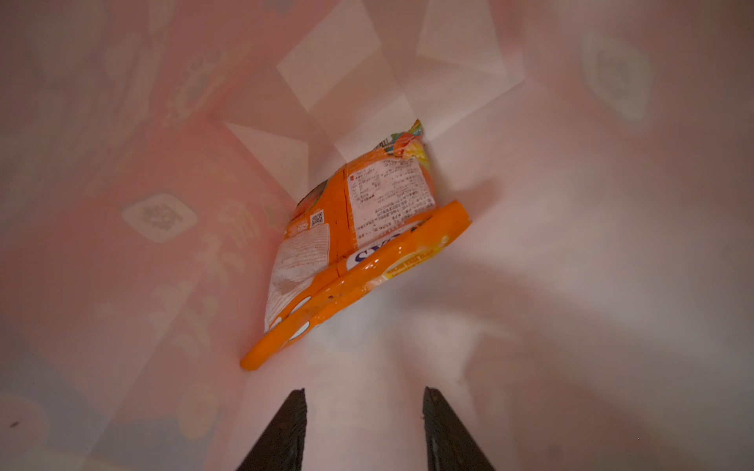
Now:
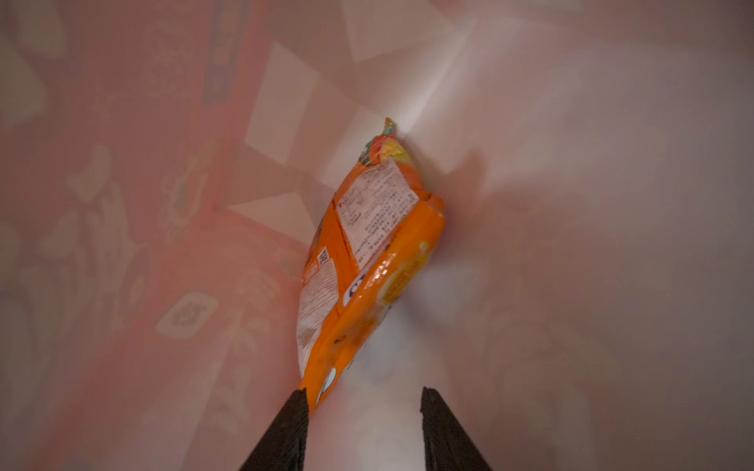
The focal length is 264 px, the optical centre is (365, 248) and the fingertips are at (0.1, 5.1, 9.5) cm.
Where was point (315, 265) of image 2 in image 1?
[305, 223]
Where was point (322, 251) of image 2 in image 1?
[318, 212]
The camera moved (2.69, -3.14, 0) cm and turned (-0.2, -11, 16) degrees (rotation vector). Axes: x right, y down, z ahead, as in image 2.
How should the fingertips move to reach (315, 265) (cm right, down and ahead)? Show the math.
Match in image 1: (305, 223)
Lens distortion: small
Corrected for the turn = (305, 223) rotated by (0.2, 11, -16) degrees = (352, 233)
Shift in x = 352 − 315 = 37 px
Pixels from centre = 352 − 365 = -13 px
Depth = (focal length × move right − pixels from centre × move ahead) / shift = (264 × 2.69 − (-13) × 0) / 37 = (710.16 − 0) / 37 = 710.16 / 37 = 19.2 cm
Right of the camera = (x − centre x) × depth / focal length = (315 − 365) × 19.2 / 264 = -3.6 cm
Down from the camera = (y − centre y) × depth / focal length = (265 − 248) × 19.2 / 264 = 1.2 cm
Offset = (right, down, depth) − fingertips = (-3.6, 1.2, 19.2) − (0.1, 5.1, 9.5) = (-3.7, -3.9, 9.7) cm
Between the fingers? no
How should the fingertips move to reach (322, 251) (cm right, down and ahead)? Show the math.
Match in image 1: (318, 212)
Lens distortion: small
Corrected for the turn = (318, 212) rotated by (0.2, 11, -16) degrees = (360, 219)
Shift in x = 360 − 322 = 38 px
Pixels from centre = 360 − 365 = -5 px
Depth = (focal length × move right − pixels from centre × move ahead) / shift = (264 × 2.69 − (-5) × 0) / 38 = (710.16 − 0) / 38 = 710.16 / 38 = 18.7 cm
Right of the camera = (x − centre x) × depth / focal length = (322 − 365) × 18.7 / 264 = -3.0 cm
Down from the camera = (y − centre y) × depth / focal length = (251 − 248) × 18.7 / 264 = 0.2 cm
Offset = (right, down, depth) − fingertips = (-3.0, 0.2, 18.7) − (0.1, 5.1, 9.5) = (-3.1, -4.9, 9.2) cm
Between the fingers? no
